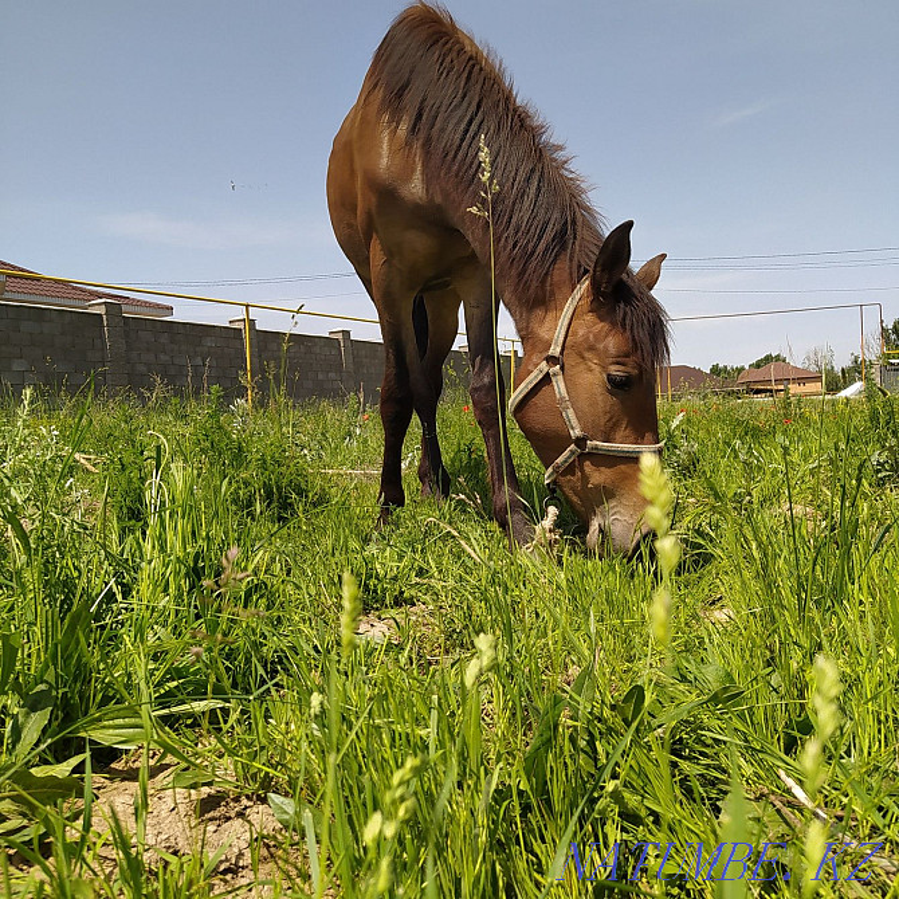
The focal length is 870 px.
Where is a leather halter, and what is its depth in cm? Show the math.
Pixel: (565, 401)
Edges: (568, 299), (584, 452)
Span in the image = √((584 − 568)² + (452 − 299)²) = 154 px
Actual span ≈ 30.0 cm
Distance from the camera = focal length × actual span / span in the image = 870 × 30.0 / 154 = 169.5 cm
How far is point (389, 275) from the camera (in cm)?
221.7
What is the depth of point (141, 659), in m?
1.074
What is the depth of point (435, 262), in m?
2.190
